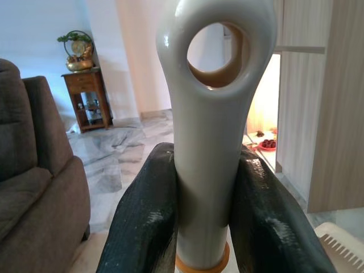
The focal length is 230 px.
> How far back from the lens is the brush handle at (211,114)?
about 6.1 centimeters
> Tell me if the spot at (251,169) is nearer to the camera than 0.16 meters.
yes
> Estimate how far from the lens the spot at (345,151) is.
about 101.9 centimeters
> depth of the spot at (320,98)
about 93.0 centimeters
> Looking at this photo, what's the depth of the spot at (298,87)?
about 110.9 centimeters
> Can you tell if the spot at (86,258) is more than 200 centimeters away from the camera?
no
